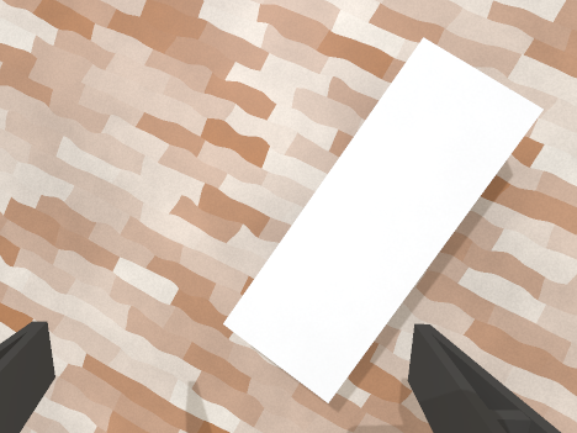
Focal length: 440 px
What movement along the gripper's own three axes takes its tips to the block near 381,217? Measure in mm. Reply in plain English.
Looks like 46 mm to the right, 18 mm up and 47 mm forward.
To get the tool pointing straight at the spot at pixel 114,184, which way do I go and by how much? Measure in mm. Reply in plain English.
Approximately 56 mm to the left and 17 mm up.
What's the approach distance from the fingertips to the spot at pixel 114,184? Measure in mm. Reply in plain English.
Still 100 mm.
